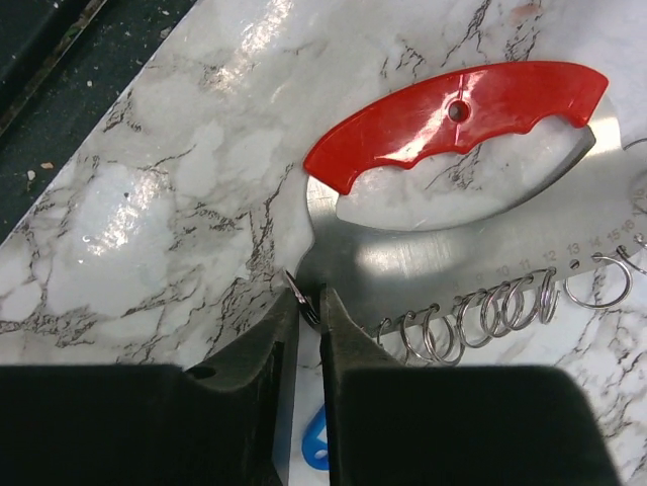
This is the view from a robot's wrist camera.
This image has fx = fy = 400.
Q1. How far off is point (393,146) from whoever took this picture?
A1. Estimated at 146 millimetres.

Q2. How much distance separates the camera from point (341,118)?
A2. Approximately 146 millimetres.

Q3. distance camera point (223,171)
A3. Close to 143 millimetres.

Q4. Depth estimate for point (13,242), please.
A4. Maybe 137 millimetres.

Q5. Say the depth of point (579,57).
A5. Approximately 155 millimetres.

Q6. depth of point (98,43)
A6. Roughly 136 millimetres.

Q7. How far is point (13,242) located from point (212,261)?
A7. Best guess: 68 millimetres.

